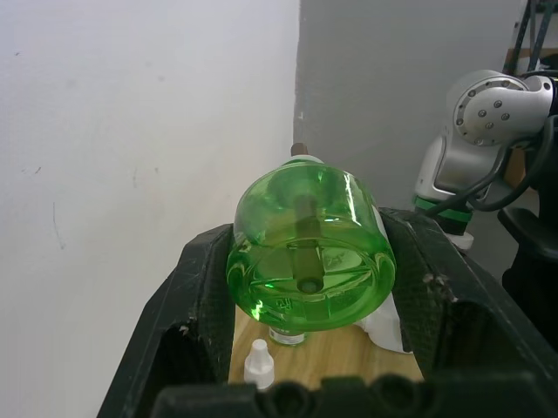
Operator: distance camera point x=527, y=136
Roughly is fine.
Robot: Roughly 270 mm from the viewpoint.
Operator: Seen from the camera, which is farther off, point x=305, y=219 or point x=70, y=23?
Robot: Farther: point x=70, y=23
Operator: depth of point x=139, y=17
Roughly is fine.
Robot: The camera is 293 mm from point x=139, y=17.
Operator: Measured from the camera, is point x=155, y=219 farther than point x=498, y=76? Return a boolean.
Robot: True
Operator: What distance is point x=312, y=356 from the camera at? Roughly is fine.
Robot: 365 mm or so.
